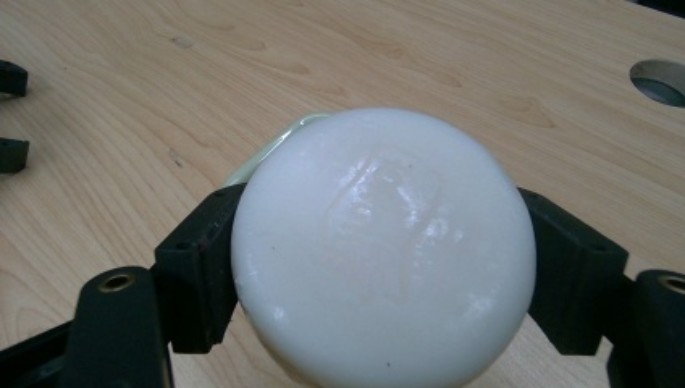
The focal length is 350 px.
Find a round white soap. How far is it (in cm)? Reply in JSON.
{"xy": [383, 244], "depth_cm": 6.6}
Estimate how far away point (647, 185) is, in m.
0.202
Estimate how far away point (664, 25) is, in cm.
27.7
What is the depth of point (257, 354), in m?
0.163
